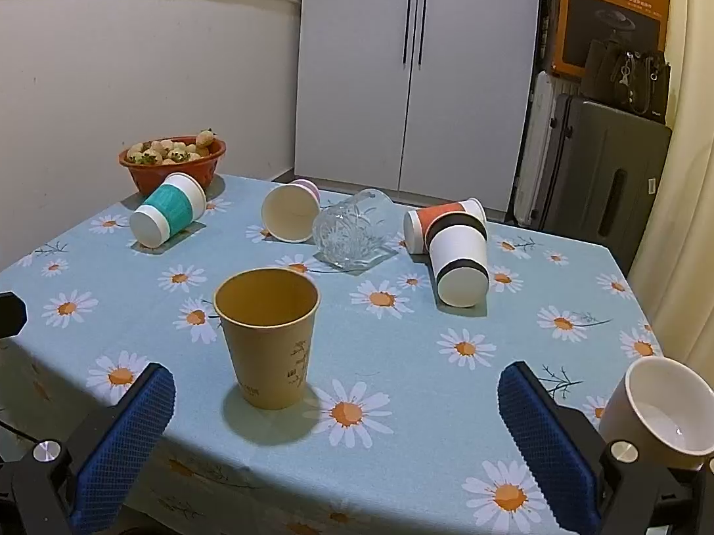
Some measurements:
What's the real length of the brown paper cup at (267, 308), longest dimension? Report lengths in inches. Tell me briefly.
Approximately 4.0 inches.
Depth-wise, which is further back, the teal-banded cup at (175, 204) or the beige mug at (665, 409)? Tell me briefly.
I'd go with the teal-banded cup.
